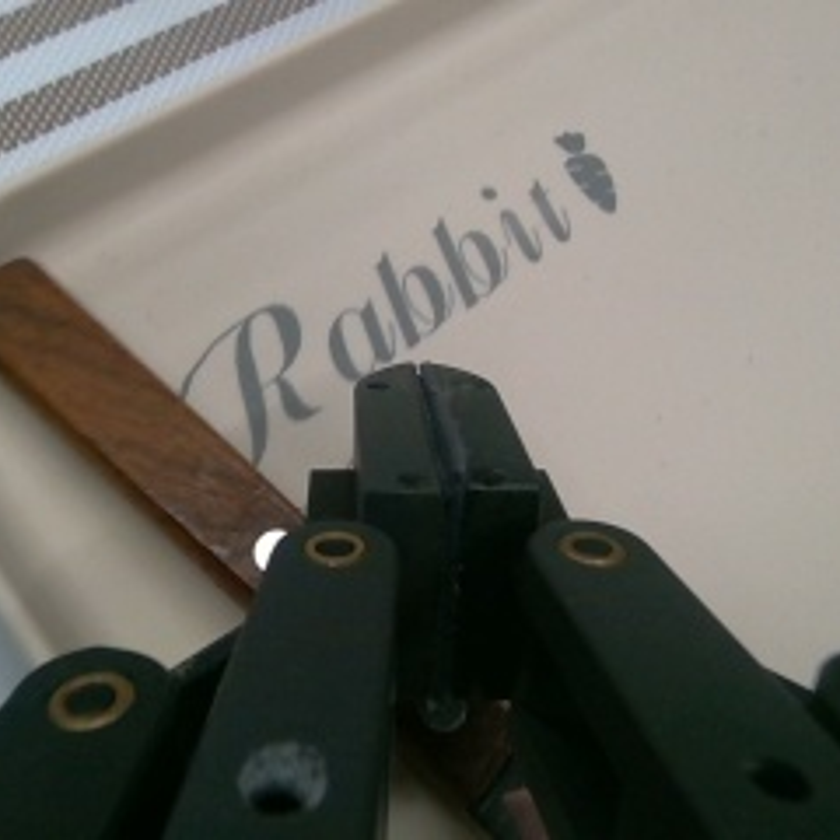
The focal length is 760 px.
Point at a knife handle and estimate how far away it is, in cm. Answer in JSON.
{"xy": [103, 404], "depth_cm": 11.2}
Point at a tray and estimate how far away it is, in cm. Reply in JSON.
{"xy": [736, 351], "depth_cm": 13.2}
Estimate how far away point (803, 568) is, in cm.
11.6
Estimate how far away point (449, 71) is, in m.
0.154
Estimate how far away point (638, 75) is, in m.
0.160
